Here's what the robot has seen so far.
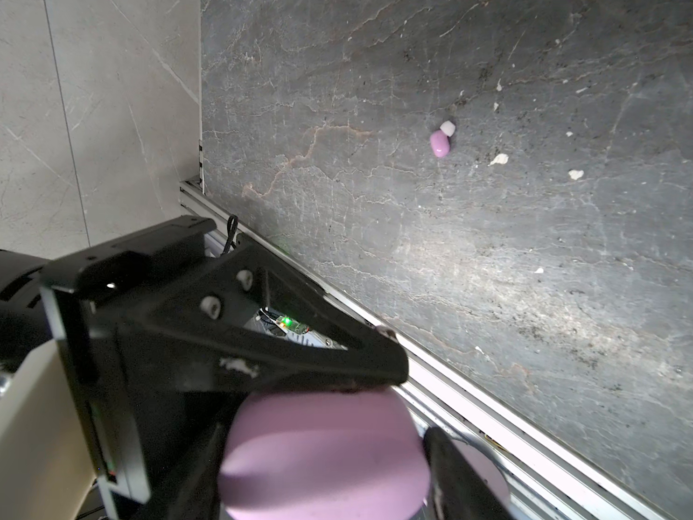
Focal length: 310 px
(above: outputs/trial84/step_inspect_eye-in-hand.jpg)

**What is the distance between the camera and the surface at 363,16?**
31 cm

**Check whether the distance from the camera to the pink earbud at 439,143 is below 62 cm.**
Yes

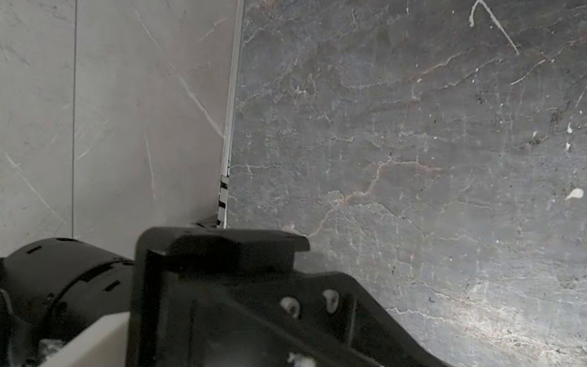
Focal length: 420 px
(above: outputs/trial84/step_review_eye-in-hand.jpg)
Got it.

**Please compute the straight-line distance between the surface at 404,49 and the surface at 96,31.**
39 cm

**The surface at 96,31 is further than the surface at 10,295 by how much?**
44 cm

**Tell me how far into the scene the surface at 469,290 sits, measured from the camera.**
39 cm

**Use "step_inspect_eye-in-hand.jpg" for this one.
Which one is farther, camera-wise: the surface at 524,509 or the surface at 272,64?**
The surface at 272,64

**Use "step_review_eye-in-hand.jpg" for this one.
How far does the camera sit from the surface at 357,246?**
50 cm

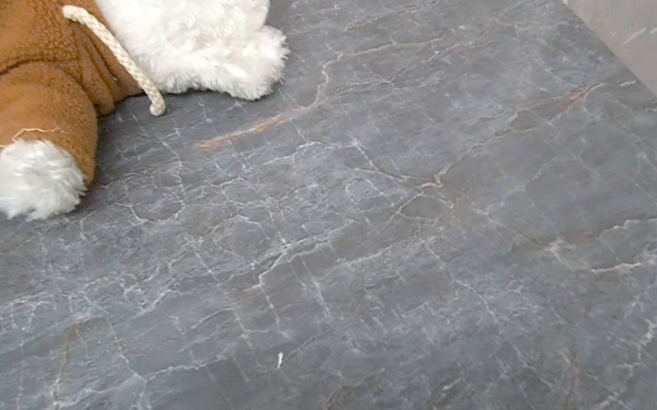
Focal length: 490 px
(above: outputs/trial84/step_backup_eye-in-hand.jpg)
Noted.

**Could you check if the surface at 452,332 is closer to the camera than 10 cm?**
No

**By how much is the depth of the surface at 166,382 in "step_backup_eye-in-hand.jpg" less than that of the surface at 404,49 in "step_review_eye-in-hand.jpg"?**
26 cm

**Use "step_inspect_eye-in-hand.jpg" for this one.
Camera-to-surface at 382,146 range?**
33 cm

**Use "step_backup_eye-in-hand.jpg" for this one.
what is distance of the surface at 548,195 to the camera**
25 cm

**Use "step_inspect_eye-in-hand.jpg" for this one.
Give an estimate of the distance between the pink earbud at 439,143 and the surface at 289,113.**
21 cm

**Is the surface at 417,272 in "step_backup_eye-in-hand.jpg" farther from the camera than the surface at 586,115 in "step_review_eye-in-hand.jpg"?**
No

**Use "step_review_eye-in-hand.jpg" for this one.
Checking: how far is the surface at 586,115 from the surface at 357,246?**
27 cm

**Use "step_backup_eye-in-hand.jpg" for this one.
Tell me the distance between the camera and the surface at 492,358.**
19 cm

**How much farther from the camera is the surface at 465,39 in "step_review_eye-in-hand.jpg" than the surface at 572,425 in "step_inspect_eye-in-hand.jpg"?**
13 cm

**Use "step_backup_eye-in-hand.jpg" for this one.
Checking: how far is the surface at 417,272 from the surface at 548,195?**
9 cm

